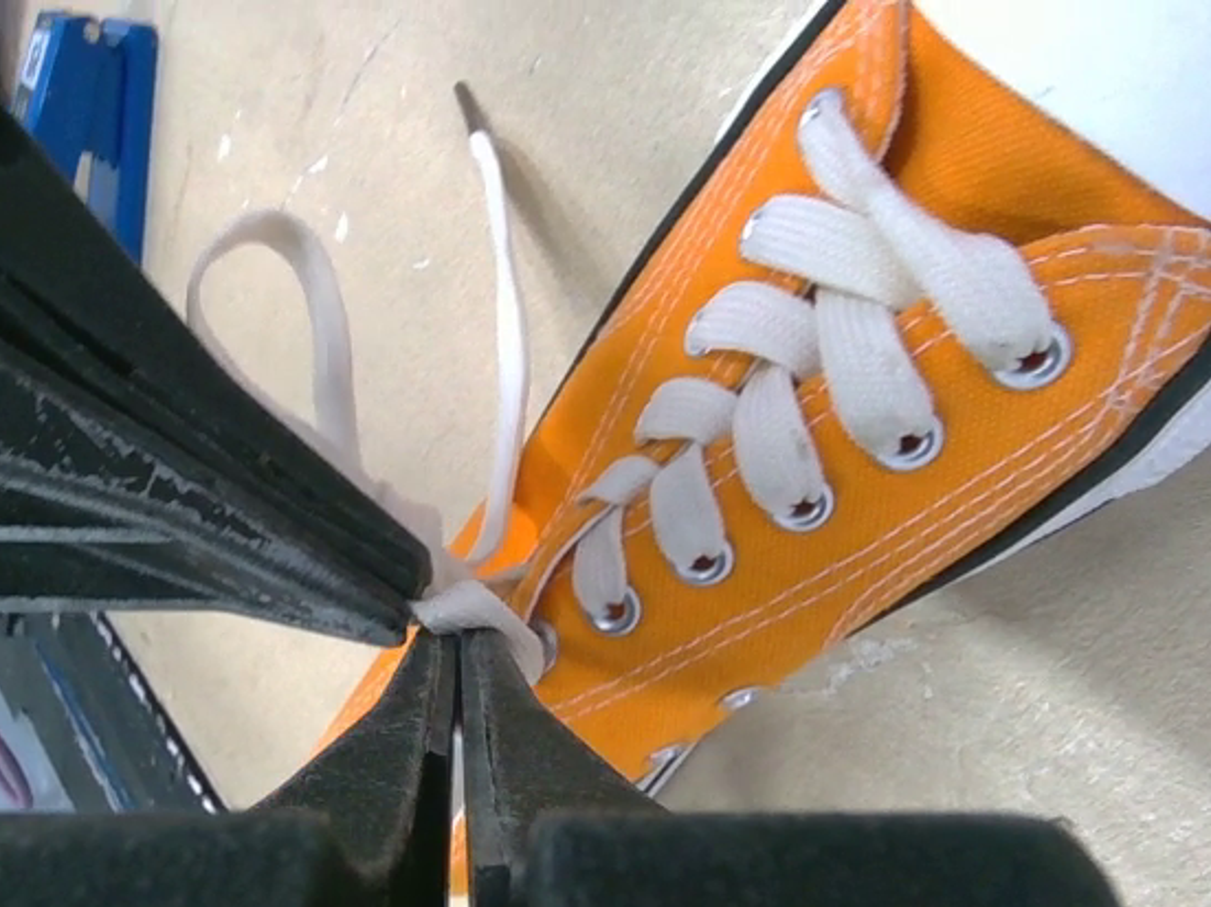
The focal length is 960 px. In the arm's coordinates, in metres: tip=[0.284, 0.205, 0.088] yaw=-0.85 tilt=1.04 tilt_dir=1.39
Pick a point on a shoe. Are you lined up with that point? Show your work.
Shoe: at (932, 339)
Where the gripper would land if lowered straight down: (526, 623)
Gap right in the image ~ 0.058 m
Gap up in the image ~ 0.045 m
Image right, in the arm's axes = (cos(yaw), sin(yaw)) = (cos(-0.85), sin(-0.85)) = (0.660, -0.751)
Image up, in the arm's axes = (-sin(yaw), cos(yaw)) = (0.751, 0.660)
Move = gap right * image right + gap up * image up = 0.058 * (0.660, -0.751) + 0.045 * (0.751, 0.660) = (0.072, -0.014) m
Goal = tip + move = (0.284, 0.205) + (0.072, -0.014) = (0.356, 0.191) m
Distance to move = sqrt(0.072**2 + (-0.014)**2) = 0.073 m
Lined up (within 0.02 m)? 0.073 >= 0.02, so no
